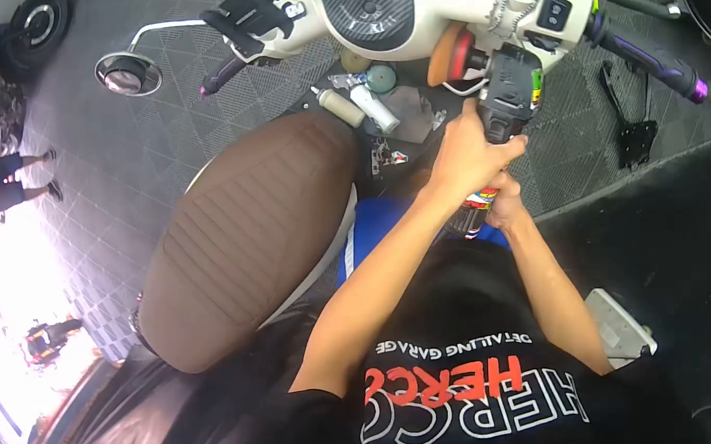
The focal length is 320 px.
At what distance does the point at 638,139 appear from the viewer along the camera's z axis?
1.00m

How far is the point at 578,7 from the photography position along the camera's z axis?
0.17 metres

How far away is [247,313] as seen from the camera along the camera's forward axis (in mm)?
667

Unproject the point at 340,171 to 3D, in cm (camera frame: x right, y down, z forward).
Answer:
(-3.3, -10.7, 67.8)

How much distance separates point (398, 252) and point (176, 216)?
22.10 inches

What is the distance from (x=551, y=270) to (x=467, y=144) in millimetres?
217

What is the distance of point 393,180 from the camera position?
1029 mm

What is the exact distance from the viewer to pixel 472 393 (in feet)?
0.77

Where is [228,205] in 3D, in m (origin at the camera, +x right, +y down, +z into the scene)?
(-0.274, -0.037, 0.647)

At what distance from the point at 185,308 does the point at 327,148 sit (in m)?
0.49

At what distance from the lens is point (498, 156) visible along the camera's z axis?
1.110 feet

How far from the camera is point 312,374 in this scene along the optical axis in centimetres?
31.1

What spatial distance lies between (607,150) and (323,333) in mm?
1455

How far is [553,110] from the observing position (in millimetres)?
1123

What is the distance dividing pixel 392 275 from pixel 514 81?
25.7cm

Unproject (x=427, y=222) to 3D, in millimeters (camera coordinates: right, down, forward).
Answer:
(79, 0, 345)

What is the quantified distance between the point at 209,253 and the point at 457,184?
1.802ft

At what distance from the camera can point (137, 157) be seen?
1.53 metres
